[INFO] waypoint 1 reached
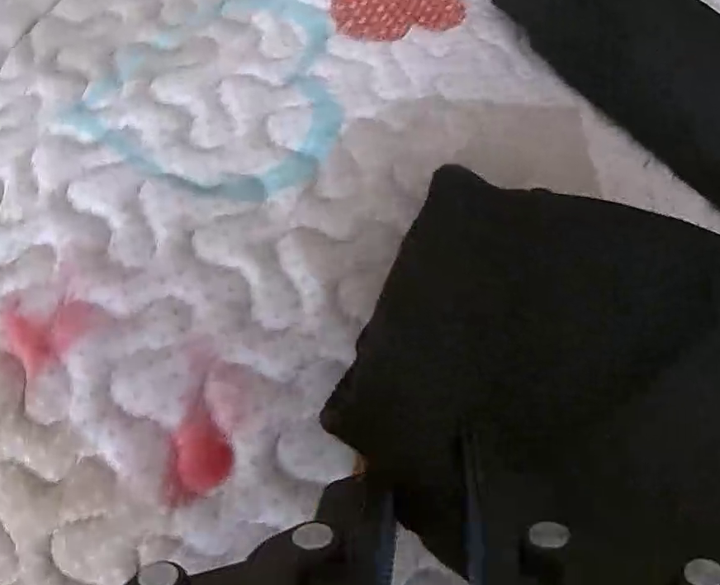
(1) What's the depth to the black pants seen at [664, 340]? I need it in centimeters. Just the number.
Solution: 14.4
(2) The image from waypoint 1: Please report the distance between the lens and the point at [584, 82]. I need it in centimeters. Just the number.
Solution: 19.8
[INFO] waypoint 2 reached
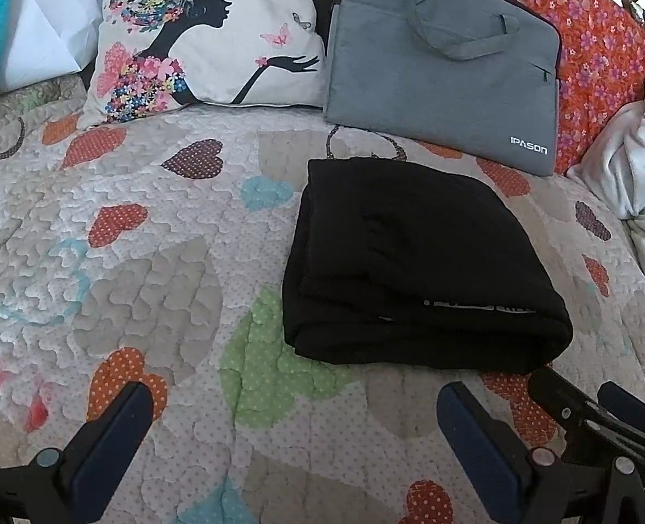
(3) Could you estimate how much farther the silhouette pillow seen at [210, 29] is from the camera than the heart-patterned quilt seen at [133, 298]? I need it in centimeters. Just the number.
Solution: 13.2
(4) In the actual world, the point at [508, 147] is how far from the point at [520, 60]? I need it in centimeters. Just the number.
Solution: 15.2
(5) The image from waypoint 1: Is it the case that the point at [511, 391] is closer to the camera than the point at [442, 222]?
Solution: Yes.
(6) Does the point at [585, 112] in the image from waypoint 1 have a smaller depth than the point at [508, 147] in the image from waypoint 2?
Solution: Yes.
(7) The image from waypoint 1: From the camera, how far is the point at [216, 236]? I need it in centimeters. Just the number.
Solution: 14.1
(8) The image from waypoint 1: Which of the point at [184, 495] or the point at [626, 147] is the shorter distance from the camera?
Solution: point at [184, 495]
